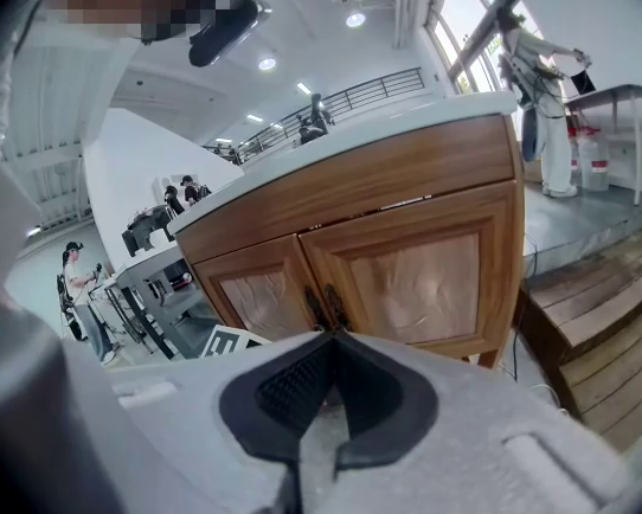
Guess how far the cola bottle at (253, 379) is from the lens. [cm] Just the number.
not found

